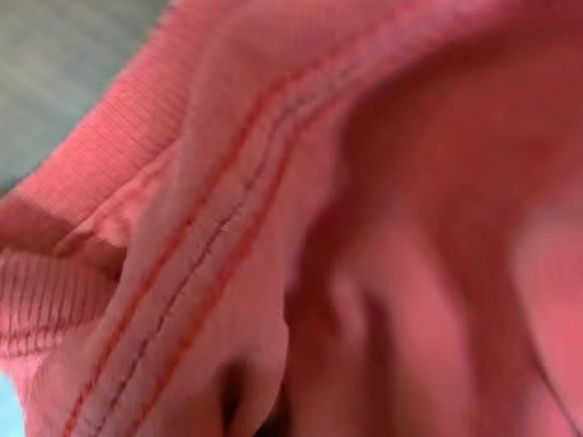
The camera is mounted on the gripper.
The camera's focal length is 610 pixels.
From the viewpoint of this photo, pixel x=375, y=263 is 96 mm away.
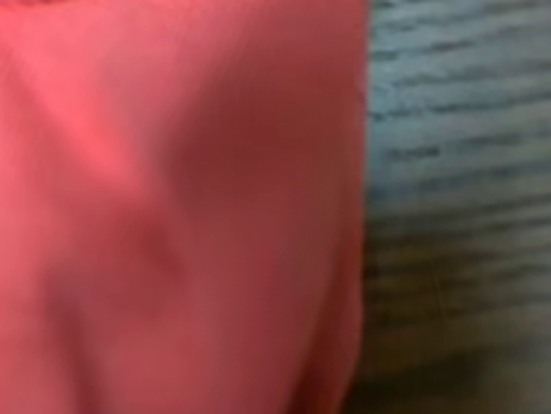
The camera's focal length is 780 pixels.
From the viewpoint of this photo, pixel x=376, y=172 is 120 mm away.
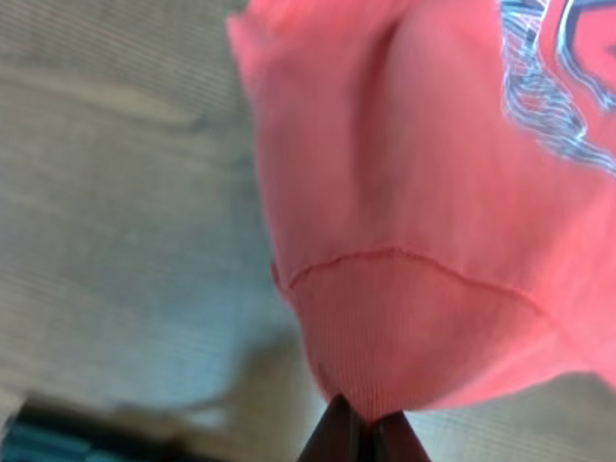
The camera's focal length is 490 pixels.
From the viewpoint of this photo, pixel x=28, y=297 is 307 mm away.
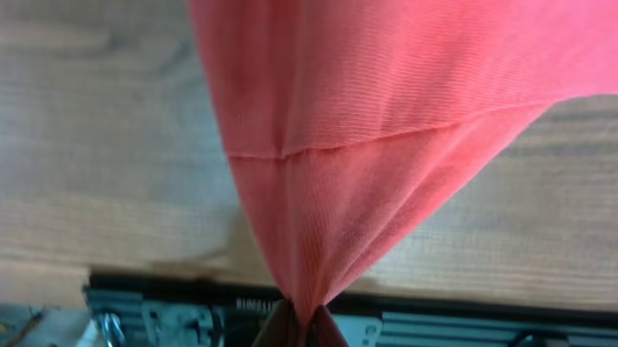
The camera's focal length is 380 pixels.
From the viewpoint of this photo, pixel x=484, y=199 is 270 mm away.
